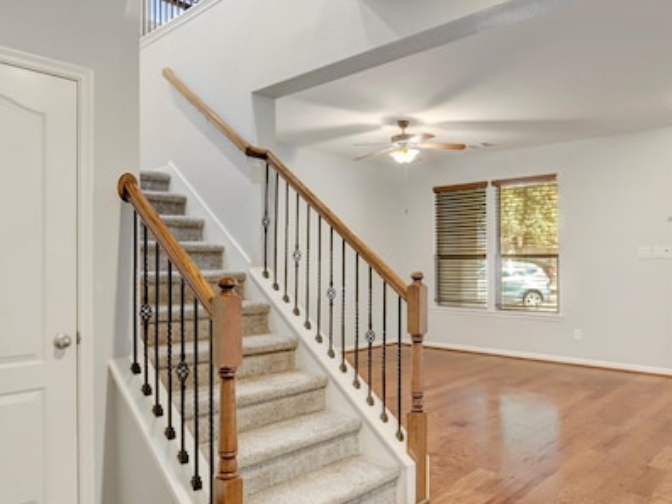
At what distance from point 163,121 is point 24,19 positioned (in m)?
2.43

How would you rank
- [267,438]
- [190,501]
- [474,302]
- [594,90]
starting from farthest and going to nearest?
1. [474,302]
2. [594,90]
3. [267,438]
4. [190,501]

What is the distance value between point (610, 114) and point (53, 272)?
4843 millimetres

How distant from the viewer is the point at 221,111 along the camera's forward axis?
404 centimetres

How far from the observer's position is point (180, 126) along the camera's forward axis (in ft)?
14.5

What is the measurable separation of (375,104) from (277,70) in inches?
58.5

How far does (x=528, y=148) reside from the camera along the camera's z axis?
6.48m

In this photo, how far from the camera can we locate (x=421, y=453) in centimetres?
262

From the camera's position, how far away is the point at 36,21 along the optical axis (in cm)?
227

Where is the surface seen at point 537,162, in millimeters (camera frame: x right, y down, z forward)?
(2388, -1054, 6391)

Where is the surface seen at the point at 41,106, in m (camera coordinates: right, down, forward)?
(-1.18, -0.58, 2.26)

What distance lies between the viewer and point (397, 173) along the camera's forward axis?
305 inches

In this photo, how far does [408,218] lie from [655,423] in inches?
174

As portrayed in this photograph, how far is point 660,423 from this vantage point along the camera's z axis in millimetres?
3832

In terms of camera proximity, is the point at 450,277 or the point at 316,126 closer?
the point at 316,126

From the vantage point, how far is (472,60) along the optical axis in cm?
377

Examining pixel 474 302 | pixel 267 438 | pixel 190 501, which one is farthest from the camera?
pixel 474 302

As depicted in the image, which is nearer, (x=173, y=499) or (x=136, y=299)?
(x=173, y=499)

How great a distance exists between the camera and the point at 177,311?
2.96 metres

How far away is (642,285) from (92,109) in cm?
539

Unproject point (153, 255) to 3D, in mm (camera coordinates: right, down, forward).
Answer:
(-974, 24, 2930)

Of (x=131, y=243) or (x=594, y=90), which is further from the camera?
(x=594, y=90)

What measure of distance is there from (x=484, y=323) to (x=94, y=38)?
220 inches
